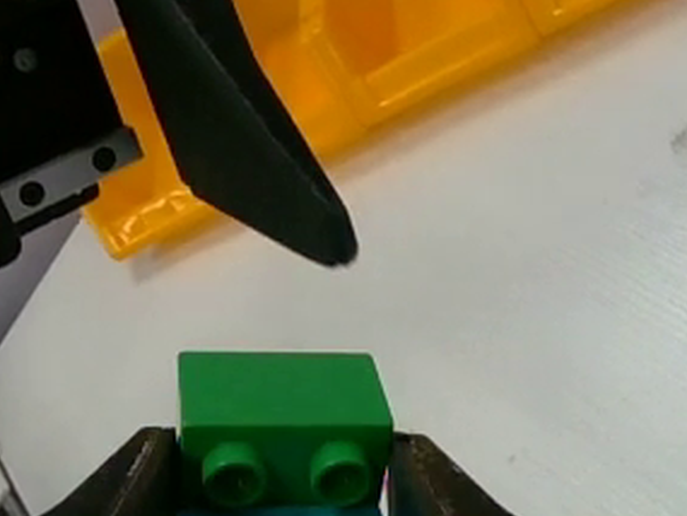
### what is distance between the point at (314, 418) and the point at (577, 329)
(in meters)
0.356

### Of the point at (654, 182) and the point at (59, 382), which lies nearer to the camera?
point at (654, 182)

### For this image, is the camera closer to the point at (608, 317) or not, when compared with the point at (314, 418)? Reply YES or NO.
NO

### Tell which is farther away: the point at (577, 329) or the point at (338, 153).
point at (338, 153)

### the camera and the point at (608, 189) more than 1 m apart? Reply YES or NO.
NO

